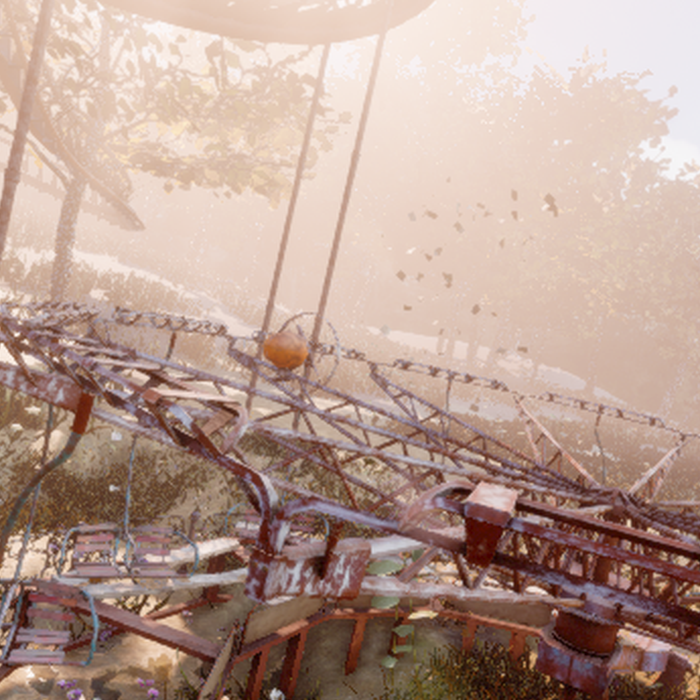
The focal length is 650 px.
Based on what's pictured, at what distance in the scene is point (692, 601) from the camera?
18.6 feet

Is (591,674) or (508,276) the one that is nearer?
(591,674)

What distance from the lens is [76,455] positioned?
14.5 meters

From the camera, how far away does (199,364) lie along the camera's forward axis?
104 feet

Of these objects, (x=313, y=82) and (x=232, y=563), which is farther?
(x=313, y=82)

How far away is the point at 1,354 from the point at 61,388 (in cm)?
2087

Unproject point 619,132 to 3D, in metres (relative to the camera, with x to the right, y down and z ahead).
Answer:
(27.52, -22.05, 64.34)

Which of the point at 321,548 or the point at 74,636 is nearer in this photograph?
the point at 321,548

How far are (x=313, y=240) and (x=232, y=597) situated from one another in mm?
59878

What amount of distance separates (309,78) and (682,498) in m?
19.6

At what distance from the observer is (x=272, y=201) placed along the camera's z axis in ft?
101

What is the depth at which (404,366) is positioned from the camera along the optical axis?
1019cm

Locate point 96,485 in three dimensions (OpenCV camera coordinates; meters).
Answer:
(-5.36, 2.90, 14.26)

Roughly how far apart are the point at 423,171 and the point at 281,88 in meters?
38.2

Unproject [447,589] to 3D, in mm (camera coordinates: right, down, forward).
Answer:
(398, 959, 2571)

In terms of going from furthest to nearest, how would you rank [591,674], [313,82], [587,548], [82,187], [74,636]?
1. [82,187]
2. [313,82]
3. [74,636]
4. [591,674]
5. [587,548]

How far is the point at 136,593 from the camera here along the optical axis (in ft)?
26.0

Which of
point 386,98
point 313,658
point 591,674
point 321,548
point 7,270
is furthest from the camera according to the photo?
point 386,98

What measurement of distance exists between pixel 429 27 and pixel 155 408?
239 ft

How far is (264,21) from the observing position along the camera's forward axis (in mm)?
14560

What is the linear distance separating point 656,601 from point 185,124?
34529 mm

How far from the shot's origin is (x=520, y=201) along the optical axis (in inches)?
2367

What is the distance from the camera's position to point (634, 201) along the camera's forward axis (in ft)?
211
